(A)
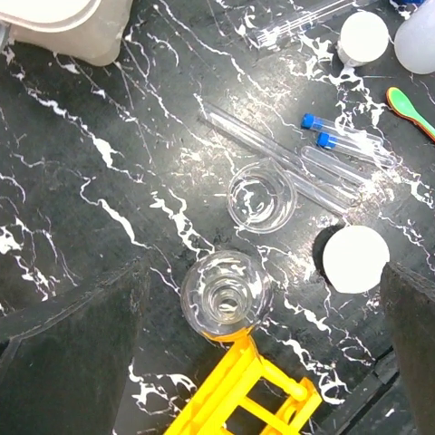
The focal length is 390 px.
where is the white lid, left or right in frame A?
right
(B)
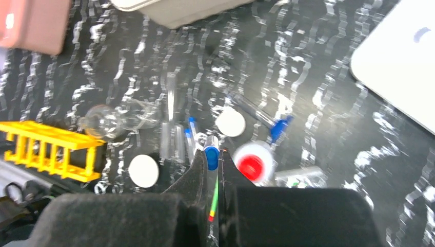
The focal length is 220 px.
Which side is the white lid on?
left
